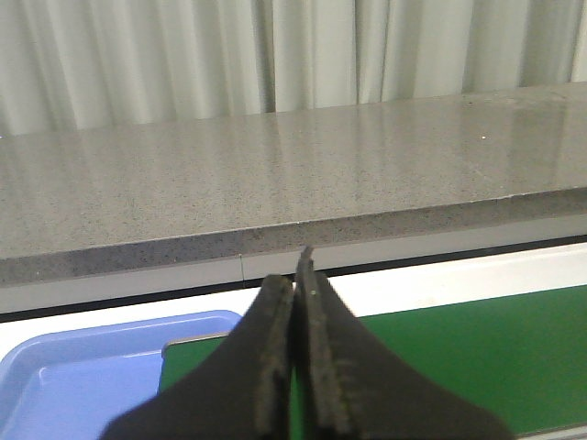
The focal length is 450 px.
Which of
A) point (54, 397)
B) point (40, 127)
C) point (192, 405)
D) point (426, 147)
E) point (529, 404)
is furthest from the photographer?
point (40, 127)

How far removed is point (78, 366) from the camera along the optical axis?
1.663 feet

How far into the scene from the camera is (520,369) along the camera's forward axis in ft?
1.23

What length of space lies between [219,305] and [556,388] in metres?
0.39

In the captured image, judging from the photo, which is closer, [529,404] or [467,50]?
[529,404]

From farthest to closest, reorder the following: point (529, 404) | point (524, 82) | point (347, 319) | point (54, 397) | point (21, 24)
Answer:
point (524, 82)
point (21, 24)
point (54, 397)
point (529, 404)
point (347, 319)

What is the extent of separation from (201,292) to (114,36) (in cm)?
74.8

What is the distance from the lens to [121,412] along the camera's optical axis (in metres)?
0.45

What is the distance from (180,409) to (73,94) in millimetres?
1196

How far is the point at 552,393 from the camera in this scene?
35.1cm

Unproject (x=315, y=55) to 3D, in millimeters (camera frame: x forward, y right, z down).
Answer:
(1146, 53, -367)

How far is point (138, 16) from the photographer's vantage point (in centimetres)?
105.2

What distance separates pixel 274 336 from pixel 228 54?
112.9 cm

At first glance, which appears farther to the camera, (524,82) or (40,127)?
(524,82)

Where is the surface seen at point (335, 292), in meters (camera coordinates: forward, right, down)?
(0.103, 0.009, 0.021)

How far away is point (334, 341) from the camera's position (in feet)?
0.26

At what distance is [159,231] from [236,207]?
113mm

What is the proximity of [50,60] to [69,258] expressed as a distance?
717 millimetres

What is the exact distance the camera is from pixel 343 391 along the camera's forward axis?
64mm

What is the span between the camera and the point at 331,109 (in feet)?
3.86

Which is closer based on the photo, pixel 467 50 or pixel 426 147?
pixel 426 147

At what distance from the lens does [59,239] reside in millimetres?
592

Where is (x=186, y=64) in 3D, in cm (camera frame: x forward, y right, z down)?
(112.3, -26.8, -33.6)
